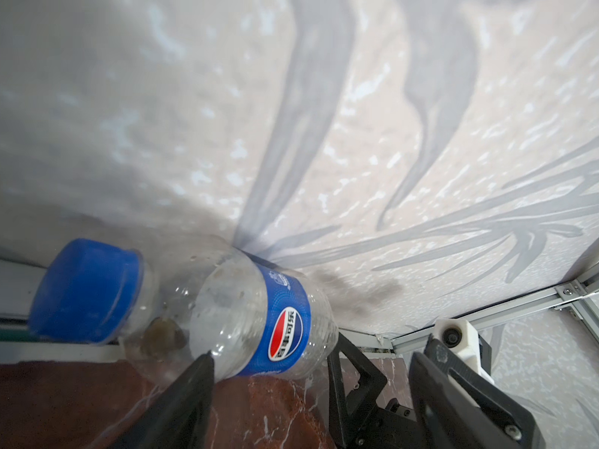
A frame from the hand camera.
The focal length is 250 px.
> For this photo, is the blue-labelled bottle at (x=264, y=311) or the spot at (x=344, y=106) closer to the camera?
spot at (x=344, y=106)
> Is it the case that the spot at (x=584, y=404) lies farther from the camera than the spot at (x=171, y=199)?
Yes.
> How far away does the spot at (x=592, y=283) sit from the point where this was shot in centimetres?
42.1
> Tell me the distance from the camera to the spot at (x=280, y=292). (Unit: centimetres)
13.5
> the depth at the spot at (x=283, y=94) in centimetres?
8.3
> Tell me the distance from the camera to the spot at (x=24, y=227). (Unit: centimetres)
10.0
